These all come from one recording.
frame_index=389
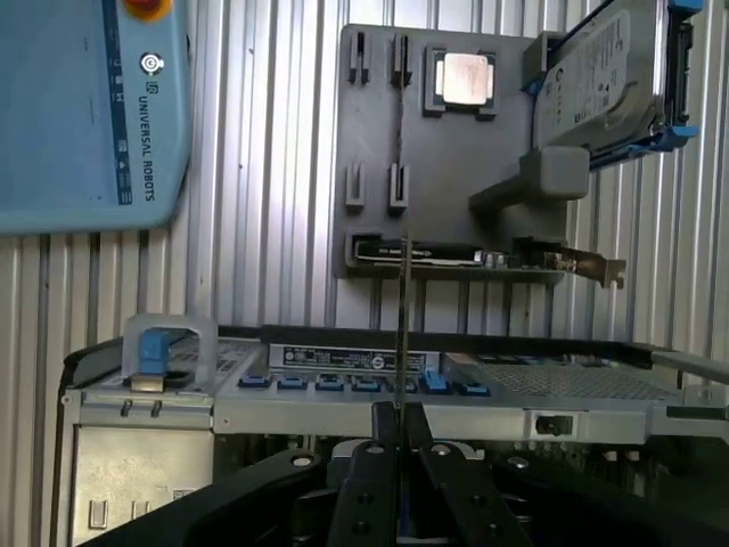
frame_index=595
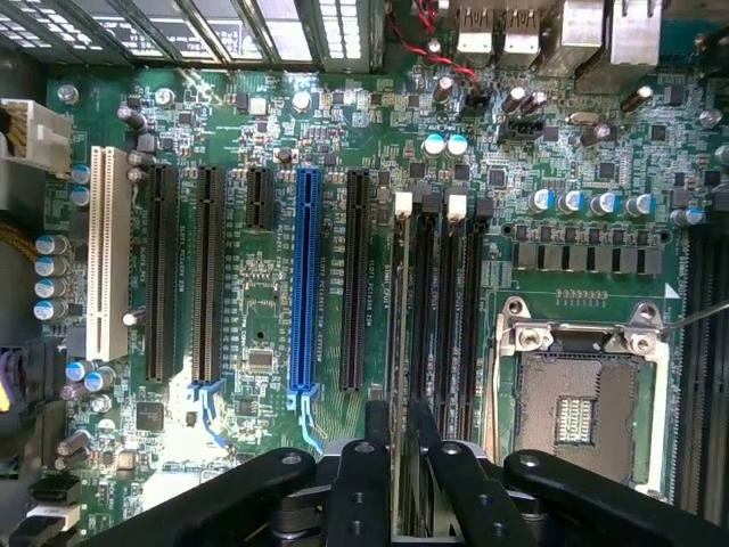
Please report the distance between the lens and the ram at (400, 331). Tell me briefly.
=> Close to 18.8 centimeters.
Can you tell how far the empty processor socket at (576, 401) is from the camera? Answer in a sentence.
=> Its depth is about 18.8 centimeters.
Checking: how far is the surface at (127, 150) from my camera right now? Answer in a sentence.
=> I'd estimate 19.0 centimeters.
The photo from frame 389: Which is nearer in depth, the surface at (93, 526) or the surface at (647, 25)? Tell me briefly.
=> Looks like the surface at (93, 526).
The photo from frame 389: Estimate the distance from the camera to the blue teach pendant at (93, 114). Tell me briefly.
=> Close to 34.0 centimeters.
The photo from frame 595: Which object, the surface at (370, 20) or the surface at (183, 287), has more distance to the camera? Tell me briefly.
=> The surface at (183, 287), I'd say.
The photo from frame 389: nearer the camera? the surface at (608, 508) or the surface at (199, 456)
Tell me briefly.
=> Closer: the surface at (608, 508)
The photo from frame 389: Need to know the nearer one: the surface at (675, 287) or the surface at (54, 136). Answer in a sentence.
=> The surface at (54, 136) is the nearer one.
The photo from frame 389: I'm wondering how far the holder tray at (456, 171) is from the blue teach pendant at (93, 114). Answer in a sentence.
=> That's roughly 29.4 centimeters.
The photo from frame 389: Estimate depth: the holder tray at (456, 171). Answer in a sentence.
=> I'd estimate 39.0 centimeters.
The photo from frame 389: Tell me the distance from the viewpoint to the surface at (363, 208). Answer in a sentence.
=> The camera is 38.3 centimeters from the surface at (363, 208).
